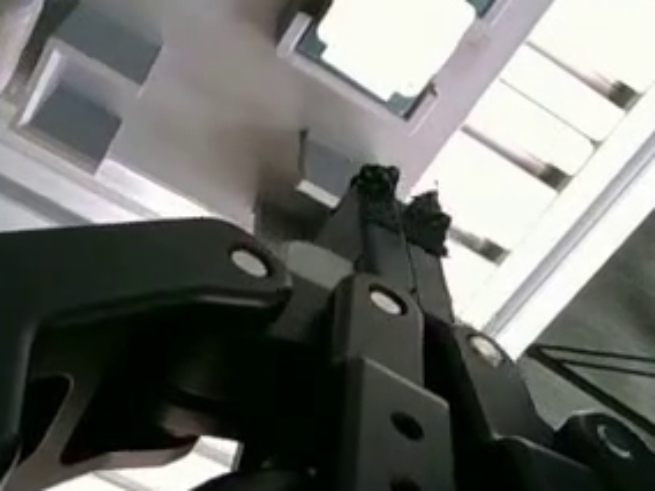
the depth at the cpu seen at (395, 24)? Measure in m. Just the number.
0.314
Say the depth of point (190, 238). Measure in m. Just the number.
0.111
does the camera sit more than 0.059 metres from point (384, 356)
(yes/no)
yes
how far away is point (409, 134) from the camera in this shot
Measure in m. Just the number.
0.347
